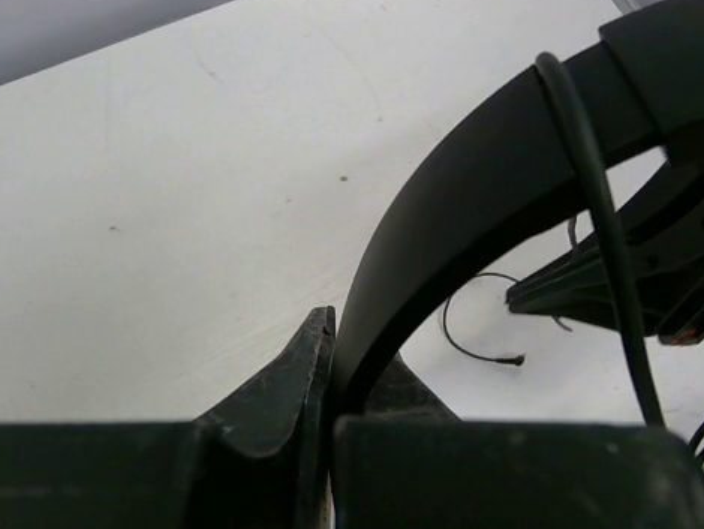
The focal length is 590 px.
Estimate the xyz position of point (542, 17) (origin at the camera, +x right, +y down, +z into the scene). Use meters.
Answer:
(0.210, -0.272, 0.634)

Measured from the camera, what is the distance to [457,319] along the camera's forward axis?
531 millimetres

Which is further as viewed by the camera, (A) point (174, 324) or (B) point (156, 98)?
(B) point (156, 98)

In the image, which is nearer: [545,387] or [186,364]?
[186,364]

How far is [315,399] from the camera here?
9.1 cm

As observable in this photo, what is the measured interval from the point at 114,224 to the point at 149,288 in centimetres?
6.5

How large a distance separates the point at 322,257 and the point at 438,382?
0.151m

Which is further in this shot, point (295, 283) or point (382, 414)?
point (295, 283)

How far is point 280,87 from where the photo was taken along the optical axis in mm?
566

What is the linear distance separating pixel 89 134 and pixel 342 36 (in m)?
0.259

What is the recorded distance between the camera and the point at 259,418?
0.081 m

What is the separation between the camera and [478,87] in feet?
1.961

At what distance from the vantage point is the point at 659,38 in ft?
0.210

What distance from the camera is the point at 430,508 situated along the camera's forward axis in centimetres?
3.1

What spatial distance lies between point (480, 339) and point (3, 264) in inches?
16.13

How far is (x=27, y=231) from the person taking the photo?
0.499m

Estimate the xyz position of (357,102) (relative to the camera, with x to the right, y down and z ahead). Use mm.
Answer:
(5, -158, 574)

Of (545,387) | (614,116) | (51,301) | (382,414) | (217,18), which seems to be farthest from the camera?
(217,18)

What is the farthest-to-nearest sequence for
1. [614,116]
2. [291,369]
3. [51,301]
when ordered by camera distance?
[51,301]
[291,369]
[614,116]

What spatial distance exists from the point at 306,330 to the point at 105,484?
3.84 inches

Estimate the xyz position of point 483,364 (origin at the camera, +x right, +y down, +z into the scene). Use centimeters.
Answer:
(11.7, 9.0, 52.3)

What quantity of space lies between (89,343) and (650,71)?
1.624 feet

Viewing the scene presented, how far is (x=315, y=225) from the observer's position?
0.535 meters
